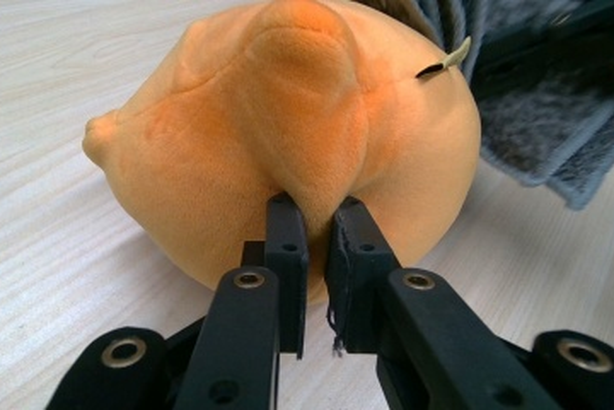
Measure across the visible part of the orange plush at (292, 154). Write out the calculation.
True span ≈ 11.1 cm
Edges: (175, 264), (421, 34)
Span in pixels = sqrt((421 - 175)^2 + (264 - 34)^2) = 337 px
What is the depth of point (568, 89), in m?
0.141
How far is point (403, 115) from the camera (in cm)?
10.7
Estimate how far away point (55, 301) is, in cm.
15.2
